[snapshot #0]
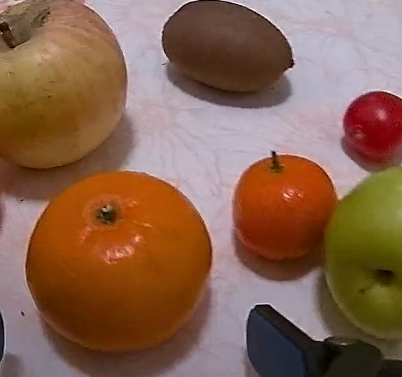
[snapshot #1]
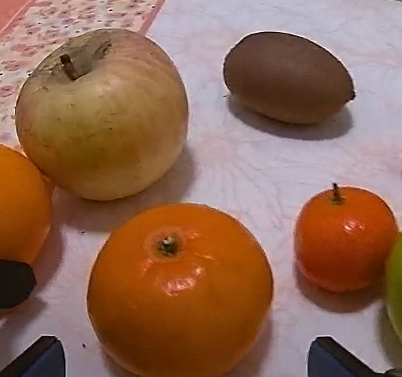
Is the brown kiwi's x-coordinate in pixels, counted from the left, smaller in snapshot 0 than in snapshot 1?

Yes

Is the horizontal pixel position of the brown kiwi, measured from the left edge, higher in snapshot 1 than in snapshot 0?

Yes

